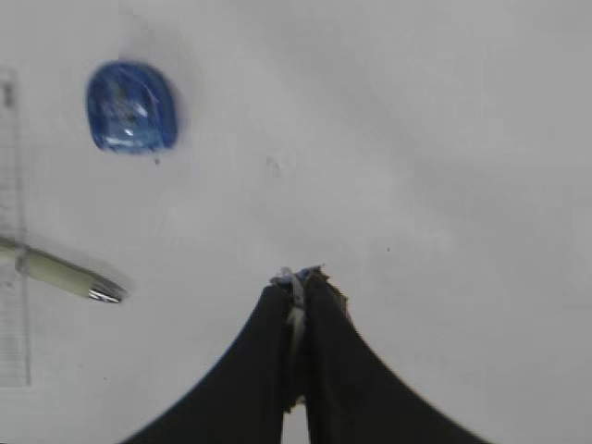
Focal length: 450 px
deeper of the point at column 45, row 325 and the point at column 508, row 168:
The point at column 45, row 325.
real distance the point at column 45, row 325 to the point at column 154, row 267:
0.08 metres.
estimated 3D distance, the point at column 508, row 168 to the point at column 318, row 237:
0.10 metres.
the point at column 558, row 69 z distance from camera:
0.21 metres.
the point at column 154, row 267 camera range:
0.25 metres.
